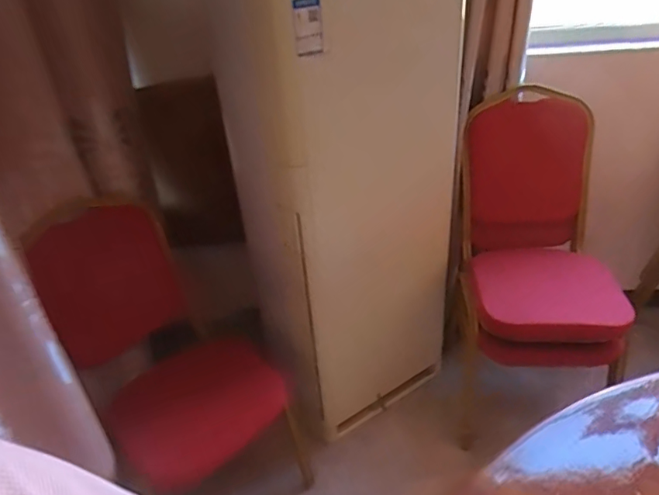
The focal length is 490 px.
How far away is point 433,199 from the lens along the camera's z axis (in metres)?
1.590

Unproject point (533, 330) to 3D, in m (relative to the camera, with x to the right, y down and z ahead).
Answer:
(0.587, 0.239, 1.403)

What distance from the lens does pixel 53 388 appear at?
104.9cm

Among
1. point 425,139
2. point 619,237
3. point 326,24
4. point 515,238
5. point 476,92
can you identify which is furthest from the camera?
point 619,237

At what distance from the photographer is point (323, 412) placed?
1724 mm

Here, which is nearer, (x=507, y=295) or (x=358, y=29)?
(x=358, y=29)

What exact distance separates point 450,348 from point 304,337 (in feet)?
2.045

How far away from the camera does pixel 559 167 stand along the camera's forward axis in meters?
1.610

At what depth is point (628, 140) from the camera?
1.893m

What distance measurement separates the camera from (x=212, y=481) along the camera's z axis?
1550mm

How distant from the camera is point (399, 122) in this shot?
4.355 feet

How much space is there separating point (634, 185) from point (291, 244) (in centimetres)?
144.9

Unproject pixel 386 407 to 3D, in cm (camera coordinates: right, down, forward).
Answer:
(21.2, 59.5, 181.4)

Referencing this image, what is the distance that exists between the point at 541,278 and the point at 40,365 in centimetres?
139.9

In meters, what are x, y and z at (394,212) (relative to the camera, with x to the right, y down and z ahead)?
(0.215, -0.117, 1.620)

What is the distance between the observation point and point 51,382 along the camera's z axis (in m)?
1.040

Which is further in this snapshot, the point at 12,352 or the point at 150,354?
the point at 150,354

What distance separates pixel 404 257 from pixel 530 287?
434 mm

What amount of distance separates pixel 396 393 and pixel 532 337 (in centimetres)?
63.1

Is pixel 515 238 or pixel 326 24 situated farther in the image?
pixel 515 238

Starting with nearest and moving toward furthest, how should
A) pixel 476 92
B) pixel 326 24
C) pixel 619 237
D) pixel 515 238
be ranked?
1. pixel 326 24
2. pixel 476 92
3. pixel 515 238
4. pixel 619 237

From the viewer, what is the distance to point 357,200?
1541mm

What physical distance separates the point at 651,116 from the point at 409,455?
1523mm
